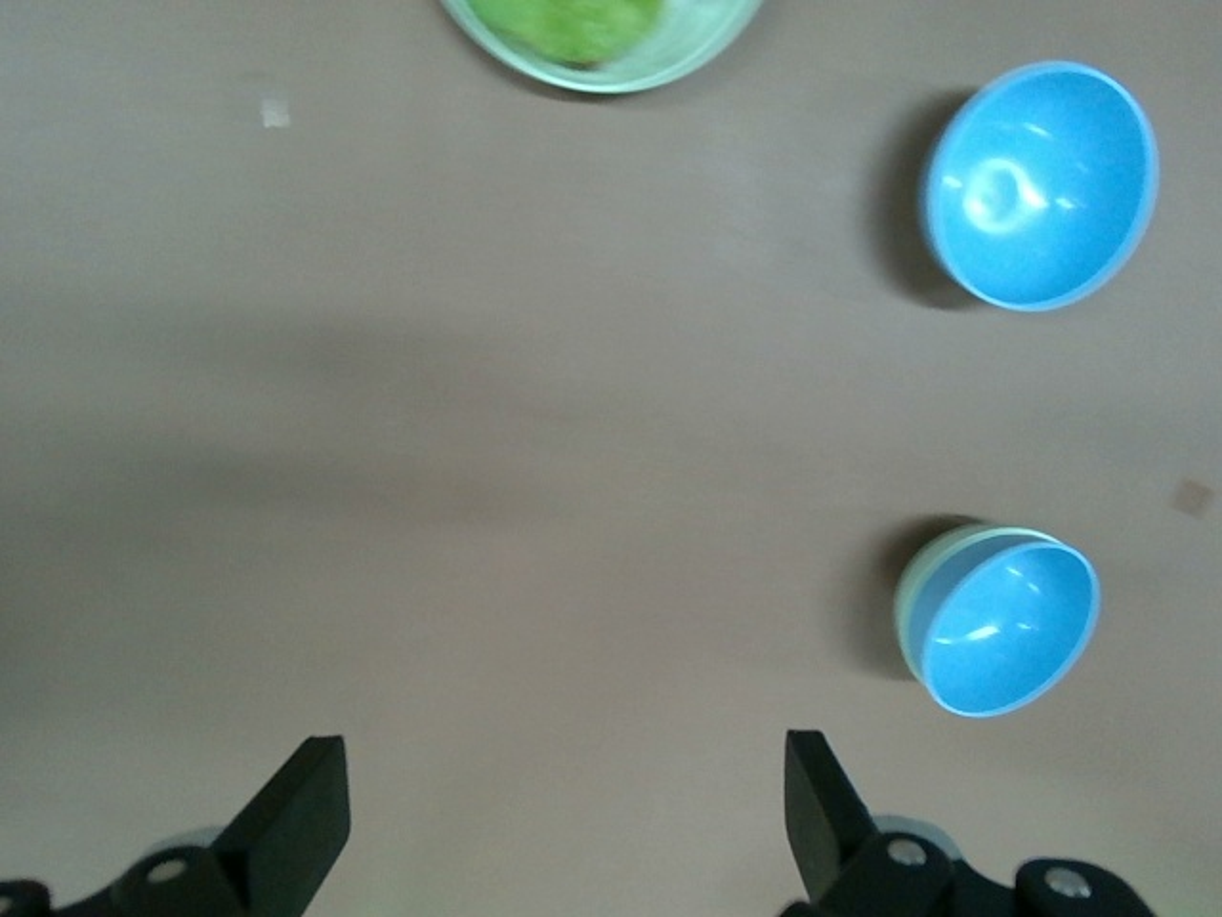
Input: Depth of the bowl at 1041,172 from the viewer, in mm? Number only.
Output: 464
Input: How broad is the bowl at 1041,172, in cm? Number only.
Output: 13.7
